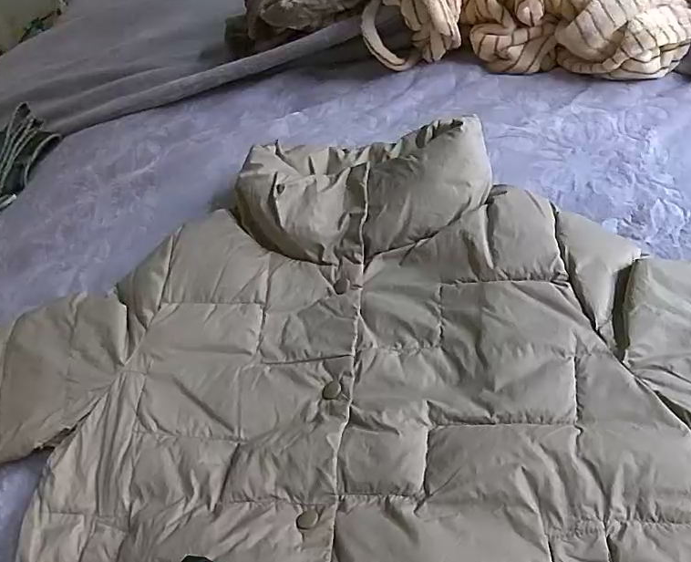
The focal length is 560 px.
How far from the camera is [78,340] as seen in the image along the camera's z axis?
0.508 metres

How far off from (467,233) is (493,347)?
11.1cm

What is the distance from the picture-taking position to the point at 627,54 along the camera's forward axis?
23.21 inches

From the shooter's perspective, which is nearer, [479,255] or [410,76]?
[479,255]

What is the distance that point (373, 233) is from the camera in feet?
1.625

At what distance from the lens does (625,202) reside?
499 mm

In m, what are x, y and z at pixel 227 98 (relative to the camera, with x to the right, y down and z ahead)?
(-0.179, -0.270, 0.786)

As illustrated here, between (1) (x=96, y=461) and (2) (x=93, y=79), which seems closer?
(1) (x=96, y=461)

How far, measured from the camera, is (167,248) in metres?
0.552

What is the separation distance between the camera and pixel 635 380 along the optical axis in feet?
1.188

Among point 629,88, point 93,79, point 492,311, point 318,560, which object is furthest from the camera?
point 93,79

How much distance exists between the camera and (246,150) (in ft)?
2.248

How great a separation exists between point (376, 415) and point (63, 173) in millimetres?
674

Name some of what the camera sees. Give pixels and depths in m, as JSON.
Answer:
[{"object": "beige quilted puffer jacket", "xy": [402, 509], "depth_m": 0.339}]

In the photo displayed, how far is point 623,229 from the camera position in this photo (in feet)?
1.576

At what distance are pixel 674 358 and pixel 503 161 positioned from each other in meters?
0.282

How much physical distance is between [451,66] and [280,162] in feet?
1.043

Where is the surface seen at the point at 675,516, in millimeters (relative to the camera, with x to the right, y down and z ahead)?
(216, 151, 303)
